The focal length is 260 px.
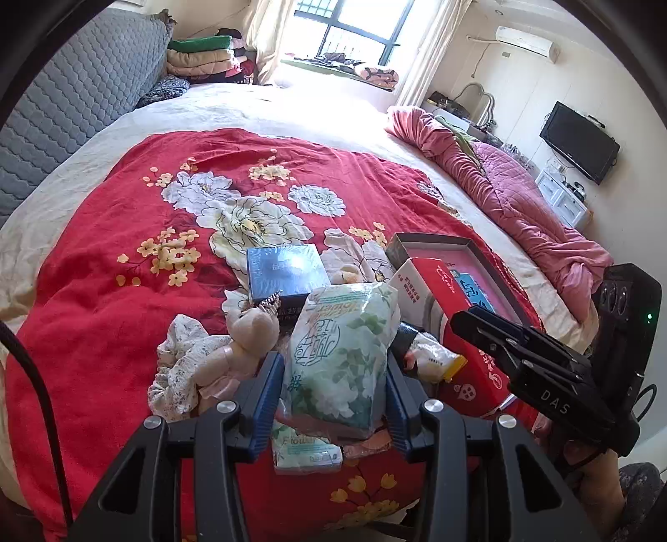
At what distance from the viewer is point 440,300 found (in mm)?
235

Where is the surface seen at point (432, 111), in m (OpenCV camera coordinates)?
(1.248, -2.223, 2.408)

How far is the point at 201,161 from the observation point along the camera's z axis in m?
0.42

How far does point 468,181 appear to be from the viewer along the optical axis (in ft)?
2.67

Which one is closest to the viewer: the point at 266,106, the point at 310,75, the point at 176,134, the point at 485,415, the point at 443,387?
the point at 485,415

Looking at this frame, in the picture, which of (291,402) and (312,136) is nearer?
(291,402)

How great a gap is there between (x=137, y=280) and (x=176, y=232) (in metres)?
0.09

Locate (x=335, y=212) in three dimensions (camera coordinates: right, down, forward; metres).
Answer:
(0.008, -0.140, 0.435)

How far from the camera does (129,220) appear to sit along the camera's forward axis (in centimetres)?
27.8

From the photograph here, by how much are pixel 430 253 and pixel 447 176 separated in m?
0.67

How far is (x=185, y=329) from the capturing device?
206mm

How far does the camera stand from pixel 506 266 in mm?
514

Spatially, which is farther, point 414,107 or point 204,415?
point 414,107

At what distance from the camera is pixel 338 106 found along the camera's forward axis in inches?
47.12

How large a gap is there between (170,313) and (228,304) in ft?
0.22

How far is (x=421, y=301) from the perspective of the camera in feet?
0.80

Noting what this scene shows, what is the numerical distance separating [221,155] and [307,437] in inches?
20.60

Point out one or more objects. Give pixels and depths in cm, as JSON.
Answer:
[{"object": "tissue pack", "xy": [340, 355], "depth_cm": 9.8}]
